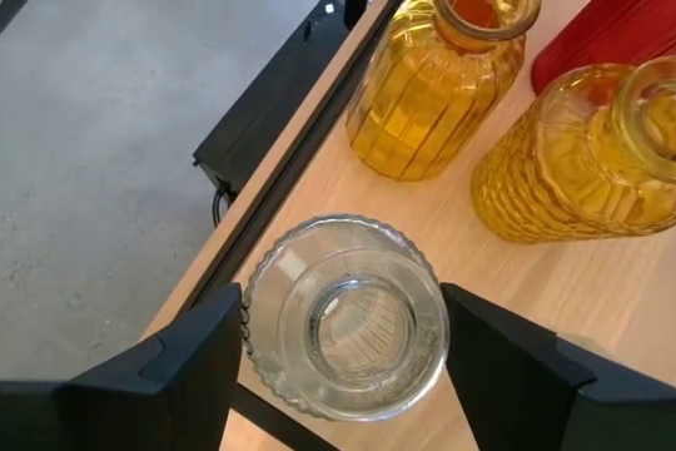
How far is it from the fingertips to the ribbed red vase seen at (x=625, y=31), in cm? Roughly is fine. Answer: 20
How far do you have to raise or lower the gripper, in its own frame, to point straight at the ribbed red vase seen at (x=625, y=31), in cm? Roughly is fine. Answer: 8 up
